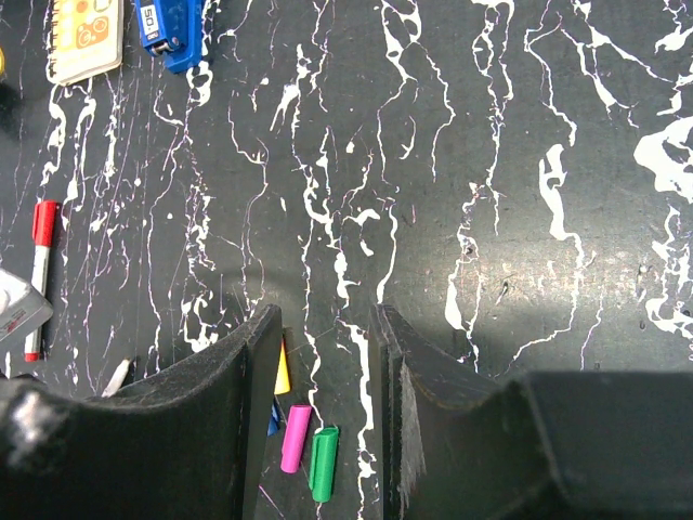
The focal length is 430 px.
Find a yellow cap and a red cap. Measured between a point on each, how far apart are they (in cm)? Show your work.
Yellow cap: pixel (285, 385), depth ≈ 27.2 cm
Red cap: pixel (44, 211), depth ≈ 37.5 cm
Difference across the image ≈ 26.1 cm
Depth difference = 37.5 - 27.2 = 10.3 cm
Total distance = sqrt(difference across the image^2 + depth difference^2) = sqrt(26.1^2 + 10.3^2) = 28.1 cm
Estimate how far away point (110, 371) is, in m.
0.339
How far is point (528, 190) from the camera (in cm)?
23.4
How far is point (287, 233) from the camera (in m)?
0.290
